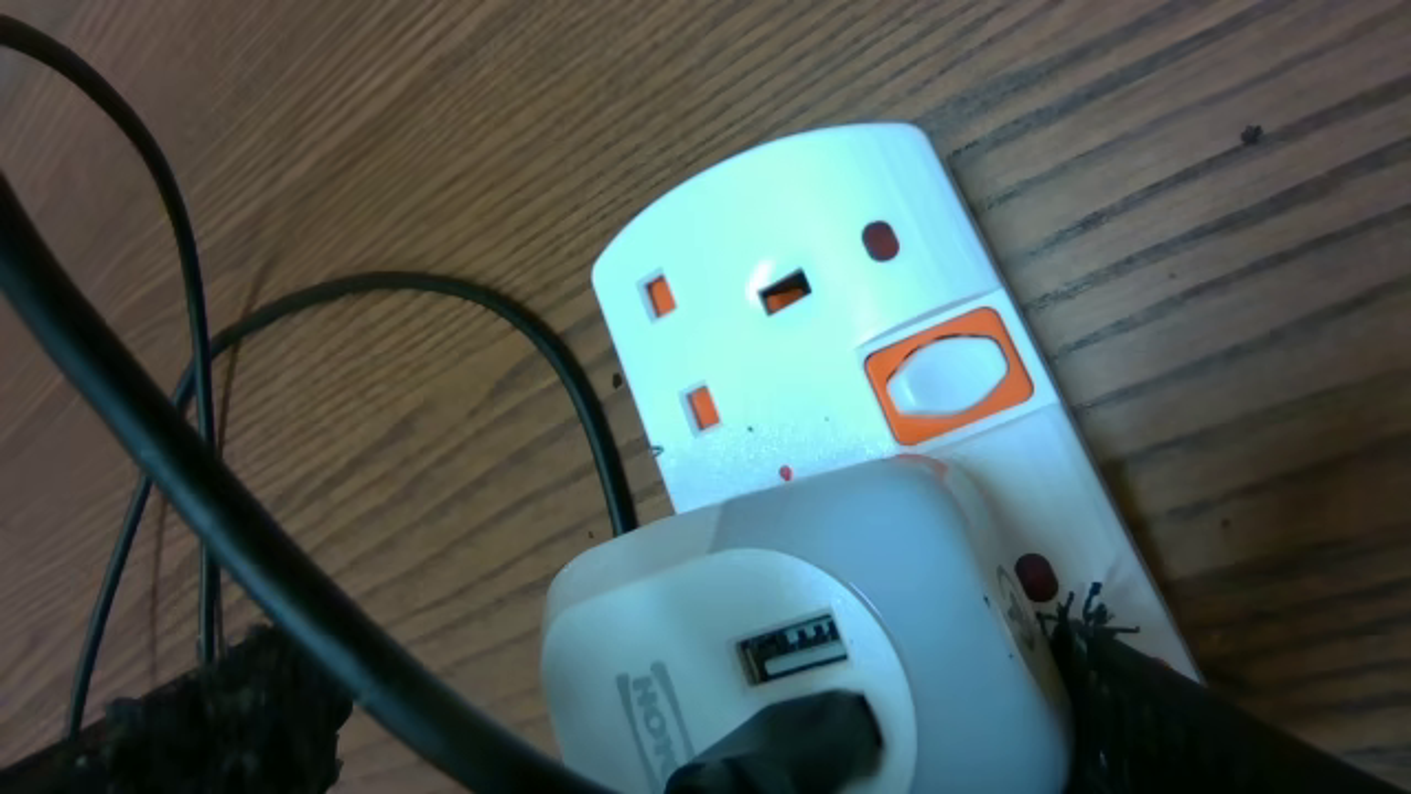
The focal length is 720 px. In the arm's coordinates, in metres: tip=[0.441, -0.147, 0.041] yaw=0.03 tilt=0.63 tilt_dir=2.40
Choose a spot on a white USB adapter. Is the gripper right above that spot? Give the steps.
White USB adapter: at (728, 629)
Going straight down, the gripper lands at: (697, 656)
Gap right in the image ≈ 0.007 m
Gap up in the image ≈ 0.007 m
Image right, in the arm's axes = (cos(yaw), sin(yaw)) = (cos(0.03), sin(0.03)) = (1.000, 0.030)
Image up, in the arm's axes = (-sin(yaw), cos(yaw)) = (-0.030, 1.000)
Move = gap right × image right + gap up × image up = 0.007 × (1.000, 0.030) + 0.007 × (-0.030, 1.000) = (0.007, 0.007) m
Goal = tip + move = (0.441, -0.147) + (0.007, 0.007) = (0.448, -0.140) m
Distance to move = √(0.007² + 0.007²) = 0.010 m
Lined up (within 0.02 m)? 0.010 < 0.02, so yes
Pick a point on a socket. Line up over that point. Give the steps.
Socket: at (794, 245)
Going straight down, the gripper lands at: (697, 656)
Gap right in the image ≈ 0.003 m
Gap up in the image ≈ 0.059 m
Image right, in the arm's axes = (cos(yaw), sin(yaw)) = (cos(0.03), sin(0.03)) = (1.000, 0.030)
Image up, in the arm's axes = (-sin(yaw), cos(yaw)) = (-0.030, 1.000)
Move = gap right × image right + gap up × image up = 0.003 × (1.000, 0.030) + 0.059 × (-0.030, 1.000) = (0.001, 0.059) m
Goal = tip + move = (0.441, -0.147) + (0.001, 0.059) = (0.442, -0.088) m
Distance to move = √(0.001² + 0.059²) = 0.059 m
Lined up before the move (within 0.02 m)? 0.059 ≥ 0.02, so no
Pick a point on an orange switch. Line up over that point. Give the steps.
Orange switch: at (949, 376)
Going straight down, the gripper lands at: (697, 656)
Gap right in the image ≈ 0.027 m
Gap up in the image ≈ 0.038 m
Image right, in the arm's axes = (cos(yaw), sin(yaw)) = (cos(0.03), sin(0.03)) = (1.000, 0.030)
Image up, in the arm's axes = (-sin(yaw), cos(yaw)) = (-0.030, 1.000)
Move = gap right × image right + gap up × image up = 0.027 × (1.000, 0.030) + 0.038 × (-0.030, 1.000) = (0.026, 0.039) m
Goal = tip + move = (0.441, -0.147) + (0.026, 0.039) = (0.467, -0.108) m
Distance to move = √(0.026² + 0.039²) = 0.047 m
Lined up before the move (within 0.02 m)? 0.047 ≥ 0.02, so no
